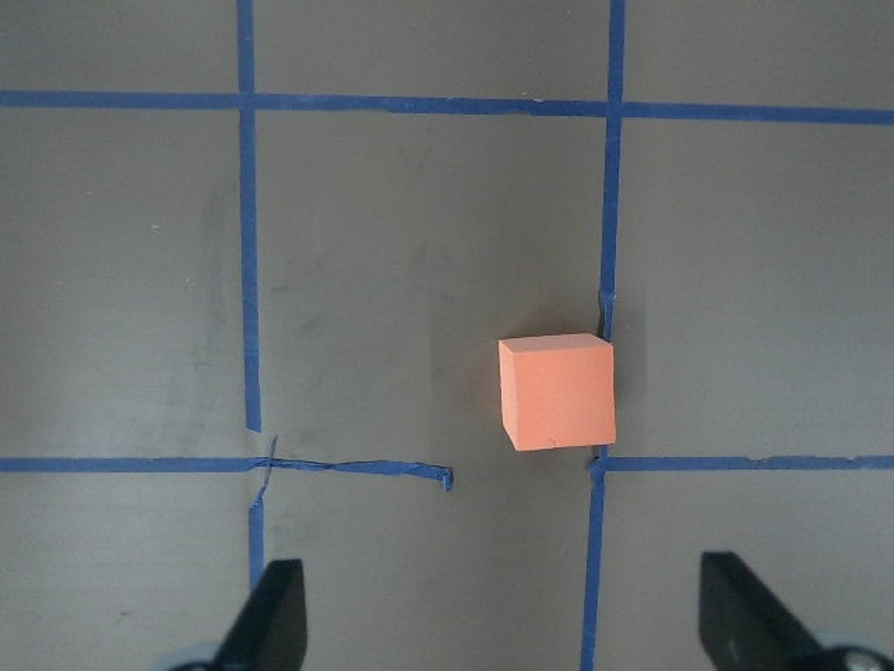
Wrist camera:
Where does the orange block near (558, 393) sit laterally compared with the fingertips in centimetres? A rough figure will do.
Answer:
5 cm right
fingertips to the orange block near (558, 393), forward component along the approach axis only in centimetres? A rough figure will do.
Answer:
22 cm
